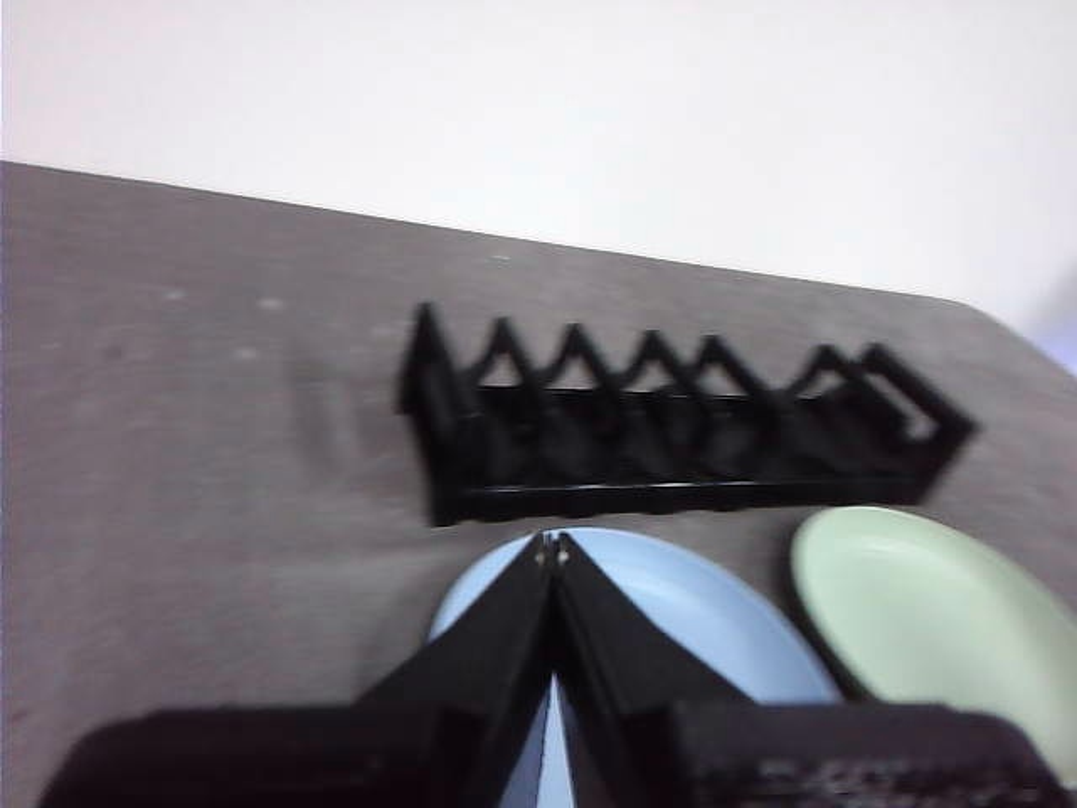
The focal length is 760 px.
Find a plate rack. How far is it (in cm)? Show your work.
Pixel: (673, 440)
Edge pixels: (402, 412), (951, 461)
Size in pixels = √((951 - 402)² + (461 - 412)²) = 551 px
True size ≈ 40.6 cm
Distance from the camera = focal length · true size / size in pixels = 760 · 40.6 / 551 = 56.0 cm
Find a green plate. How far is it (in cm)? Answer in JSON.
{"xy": [943, 616], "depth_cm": 48.9}
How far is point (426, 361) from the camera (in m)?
0.481
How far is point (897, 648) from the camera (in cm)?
45.3
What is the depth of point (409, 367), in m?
0.493
